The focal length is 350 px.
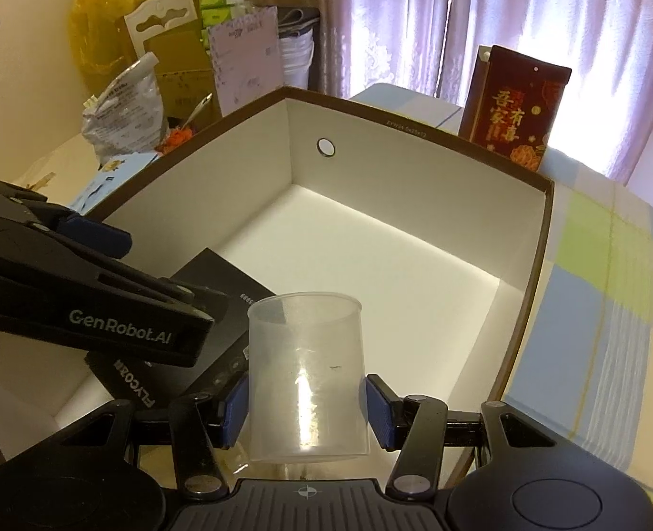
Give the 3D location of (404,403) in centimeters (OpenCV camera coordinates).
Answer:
(2.2, 3.8, 9.4)

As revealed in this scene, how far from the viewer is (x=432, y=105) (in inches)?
21.25

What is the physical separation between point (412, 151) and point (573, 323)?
21.3 centimetres

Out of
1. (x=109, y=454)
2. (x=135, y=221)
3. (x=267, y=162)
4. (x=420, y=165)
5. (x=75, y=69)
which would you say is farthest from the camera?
(x=75, y=69)

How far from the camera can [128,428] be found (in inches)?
2.67

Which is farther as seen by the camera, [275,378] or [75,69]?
[75,69]

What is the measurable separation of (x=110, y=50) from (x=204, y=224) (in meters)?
1.201

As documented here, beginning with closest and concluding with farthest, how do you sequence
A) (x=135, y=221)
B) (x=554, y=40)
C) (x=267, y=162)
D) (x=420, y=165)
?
(x=135, y=221)
(x=420, y=165)
(x=267, y=162)
(x=554, y=40)

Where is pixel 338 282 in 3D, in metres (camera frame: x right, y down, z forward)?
(0.010, 0.014, 0.295)

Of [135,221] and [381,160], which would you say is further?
[381,160]

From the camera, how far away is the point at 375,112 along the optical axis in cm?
27.8

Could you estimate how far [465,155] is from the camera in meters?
0.255

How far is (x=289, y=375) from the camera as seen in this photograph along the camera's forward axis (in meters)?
0.120

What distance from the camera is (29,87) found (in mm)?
852

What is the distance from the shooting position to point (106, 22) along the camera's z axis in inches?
33.59

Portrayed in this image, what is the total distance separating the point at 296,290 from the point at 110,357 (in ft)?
0.505

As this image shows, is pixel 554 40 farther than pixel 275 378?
Yes

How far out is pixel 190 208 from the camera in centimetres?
27.4

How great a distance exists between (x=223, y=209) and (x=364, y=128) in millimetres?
143

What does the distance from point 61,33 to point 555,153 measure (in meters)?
1.548

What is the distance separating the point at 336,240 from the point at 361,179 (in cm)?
6.4

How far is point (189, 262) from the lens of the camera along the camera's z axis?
0.839 ft

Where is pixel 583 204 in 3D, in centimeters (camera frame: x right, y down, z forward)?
(34.7, -8.9, 38.3)
